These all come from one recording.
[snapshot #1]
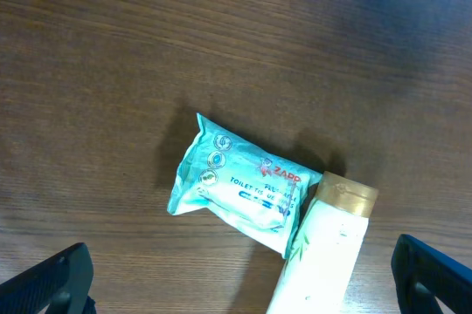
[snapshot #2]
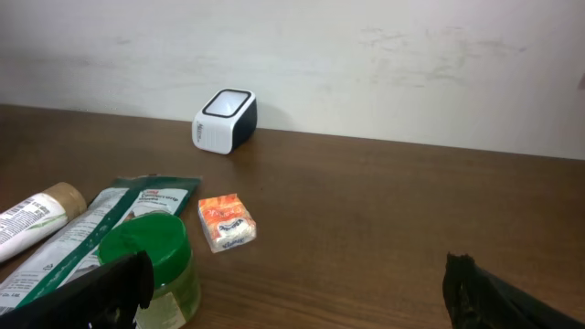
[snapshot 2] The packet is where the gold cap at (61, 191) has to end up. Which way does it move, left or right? right
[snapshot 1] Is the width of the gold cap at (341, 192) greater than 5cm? No
